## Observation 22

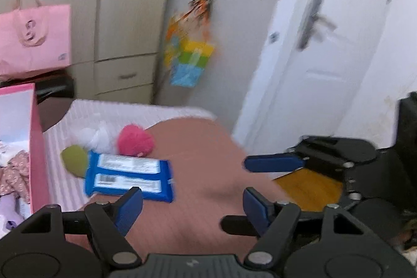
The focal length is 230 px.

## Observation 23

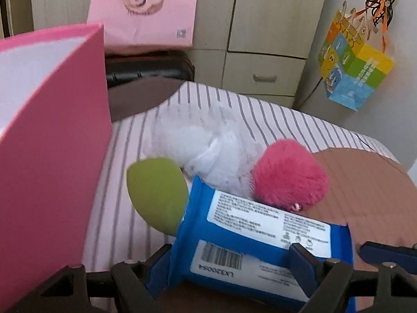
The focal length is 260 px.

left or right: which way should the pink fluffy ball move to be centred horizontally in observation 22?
right
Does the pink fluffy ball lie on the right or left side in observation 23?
right
